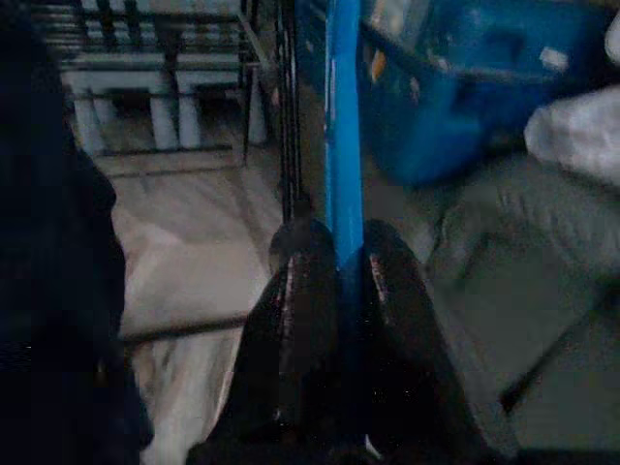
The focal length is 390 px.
<question>Distance between the point at column 510, row 129 and the point at column 396, row 28 please
A. 20.2 centimeters B. 11.5 centimeters</question>
<answer>A</answer>
<question>Checking: how far is the point at column 347, row 263 from my camera right now?
A. 4.8 centimeters B. 7.7 centimeters</question>
<answer>B</answer>
<question>How far does the camera sit from the point at column 396, row 28?
A. 19.9 centimeters B. 51.4 centimeters C. 32.0 centimeters</question>
<answer>B</answer>
<question>Farther one, the point at column 170, row 291 or the point at column 381, row 49?
A. the point at column 381, row 49 B. the point at column 170, row 291</question>
<answer>B</answer>
<question>Depth reading at the point at column 393, row 23?
A. 86.0 centimeters B. 51.7 centimeters</question>
<answer>B</answer>
